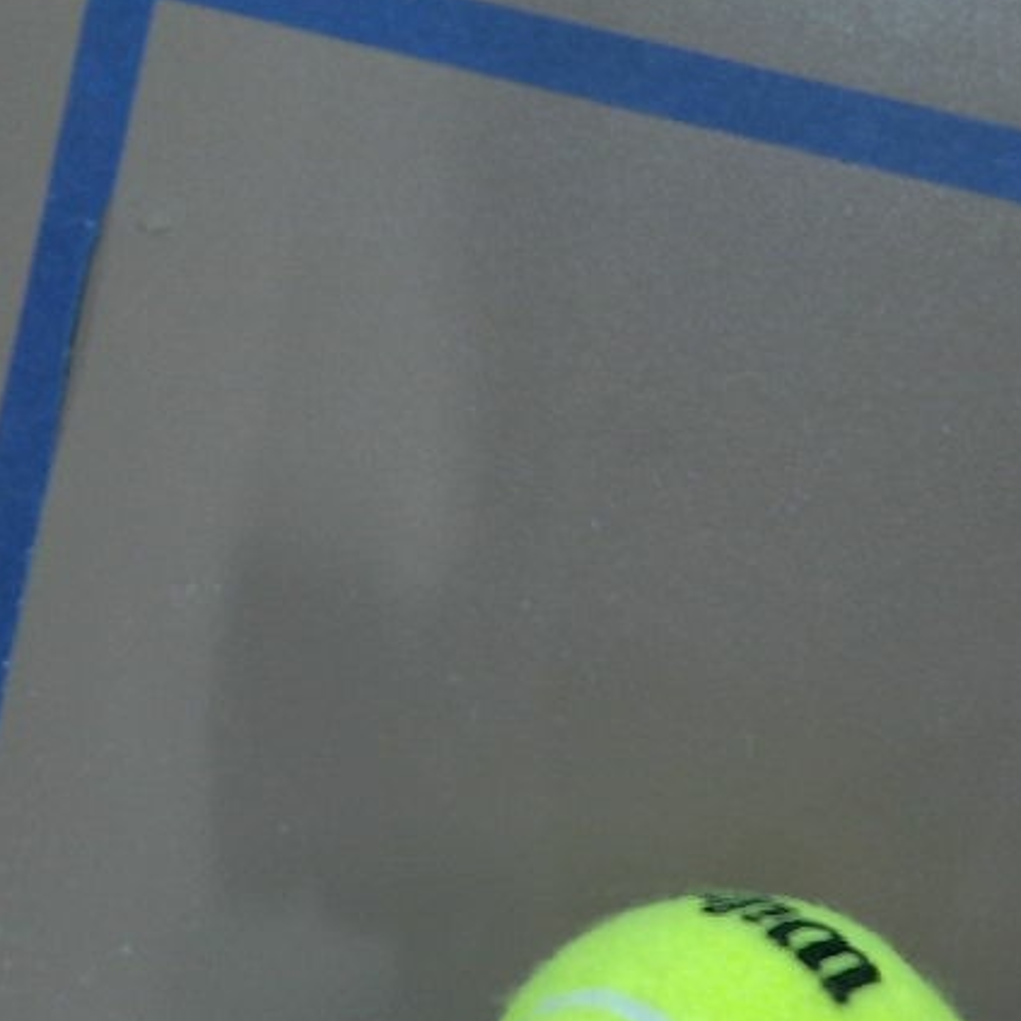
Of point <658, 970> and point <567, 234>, point <567, 234> is lower.
